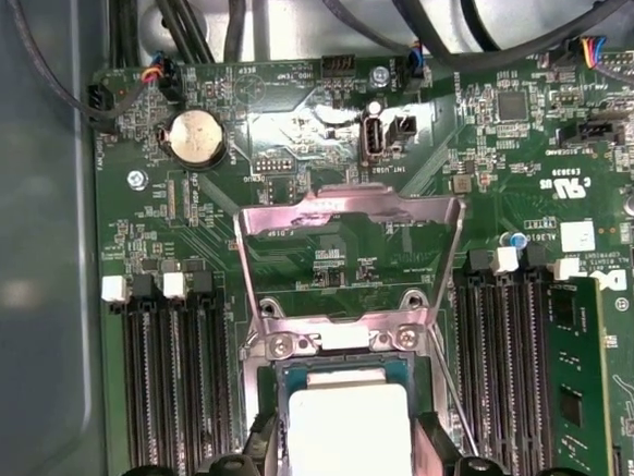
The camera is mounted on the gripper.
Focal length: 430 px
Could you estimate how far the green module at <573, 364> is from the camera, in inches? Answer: 5.7 in
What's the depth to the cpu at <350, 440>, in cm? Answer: 14.7 cm
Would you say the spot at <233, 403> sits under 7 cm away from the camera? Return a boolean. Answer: false
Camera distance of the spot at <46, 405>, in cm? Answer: 12.9 cm
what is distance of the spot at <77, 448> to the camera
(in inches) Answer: 5.7 in
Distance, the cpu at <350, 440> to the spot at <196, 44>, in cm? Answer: 16.5 cm
